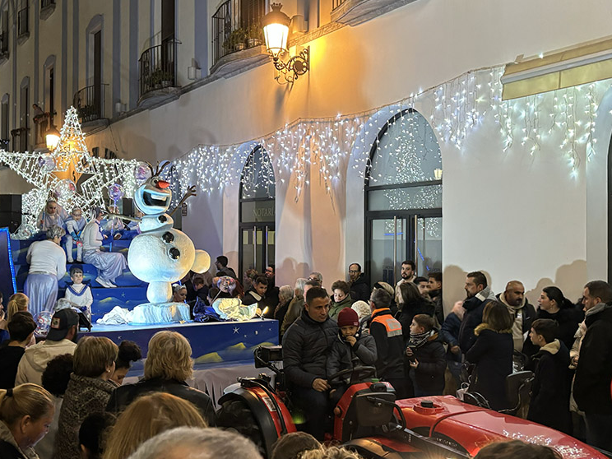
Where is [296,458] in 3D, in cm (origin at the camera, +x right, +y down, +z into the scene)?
(-4, 99, 327)

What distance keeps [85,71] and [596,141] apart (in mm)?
18913

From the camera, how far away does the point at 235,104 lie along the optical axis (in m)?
15.9

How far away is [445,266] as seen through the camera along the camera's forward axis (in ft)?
35.0

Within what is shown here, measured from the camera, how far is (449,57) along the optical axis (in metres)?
10.6

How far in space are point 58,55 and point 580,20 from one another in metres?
21.5

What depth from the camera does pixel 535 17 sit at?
9276 millimetres

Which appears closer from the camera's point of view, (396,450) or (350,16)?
(396,450)

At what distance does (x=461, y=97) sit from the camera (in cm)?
1026

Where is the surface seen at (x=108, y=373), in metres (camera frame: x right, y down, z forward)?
(-1.20, 0.88, 4.56)

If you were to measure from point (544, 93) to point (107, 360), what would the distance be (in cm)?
649

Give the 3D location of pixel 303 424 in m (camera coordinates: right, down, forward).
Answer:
(-0.02, 1.47, 5.68)

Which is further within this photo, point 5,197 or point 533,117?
point 5,197

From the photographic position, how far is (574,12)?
28.9 feet

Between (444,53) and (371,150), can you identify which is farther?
(371,150)

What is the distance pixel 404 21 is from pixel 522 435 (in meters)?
7.94

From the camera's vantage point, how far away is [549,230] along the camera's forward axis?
29.7 ft

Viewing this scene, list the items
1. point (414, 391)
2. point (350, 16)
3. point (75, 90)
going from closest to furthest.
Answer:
1. point (414, 391)
2. point (350, 16)
3. point (75, 90)

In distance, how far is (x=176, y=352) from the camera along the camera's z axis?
4.32 metres

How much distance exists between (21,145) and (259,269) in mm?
17843

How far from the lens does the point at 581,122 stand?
8.73 metres

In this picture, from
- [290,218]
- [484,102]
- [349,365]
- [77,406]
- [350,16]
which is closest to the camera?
[77,406]

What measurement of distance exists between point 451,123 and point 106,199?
11.3m
